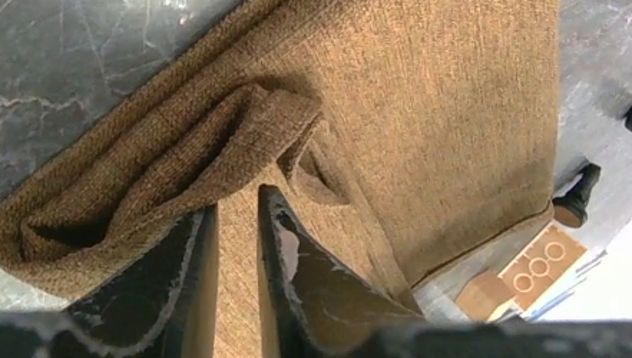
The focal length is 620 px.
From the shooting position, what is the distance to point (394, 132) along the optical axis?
0.663 feet

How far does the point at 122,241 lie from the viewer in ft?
0.44

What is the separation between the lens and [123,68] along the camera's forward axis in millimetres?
122

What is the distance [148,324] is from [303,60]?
0.09 m

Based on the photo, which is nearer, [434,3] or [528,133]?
[434,3]

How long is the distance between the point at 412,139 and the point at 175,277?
138mm

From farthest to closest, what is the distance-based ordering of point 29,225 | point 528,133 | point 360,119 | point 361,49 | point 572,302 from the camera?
point 572,302 → point 528,133 → point 360,119 → point 361,49 → point 29,225

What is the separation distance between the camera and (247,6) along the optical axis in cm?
13.0

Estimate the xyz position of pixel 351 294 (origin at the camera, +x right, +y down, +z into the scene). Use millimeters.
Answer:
(4, 15, 83)

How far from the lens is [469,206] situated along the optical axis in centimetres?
29.9

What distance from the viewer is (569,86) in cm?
30.8

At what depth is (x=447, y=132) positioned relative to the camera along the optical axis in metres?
0.23

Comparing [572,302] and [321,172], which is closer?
[321,172]

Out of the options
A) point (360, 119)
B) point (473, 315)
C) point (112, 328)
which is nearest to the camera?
point (112, 328)

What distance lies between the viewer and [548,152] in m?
0.30

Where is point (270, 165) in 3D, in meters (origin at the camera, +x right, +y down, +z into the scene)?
(-0.011, -0.003, 0.143)

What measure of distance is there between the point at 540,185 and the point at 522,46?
14.0 centimetres

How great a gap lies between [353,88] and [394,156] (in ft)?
0.18

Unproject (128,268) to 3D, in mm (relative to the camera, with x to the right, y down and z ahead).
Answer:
(-28, 13, 91)

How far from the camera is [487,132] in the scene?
0.25 metres

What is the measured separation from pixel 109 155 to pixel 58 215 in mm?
18

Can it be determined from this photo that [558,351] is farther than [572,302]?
No

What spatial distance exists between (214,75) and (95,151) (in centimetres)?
3.0
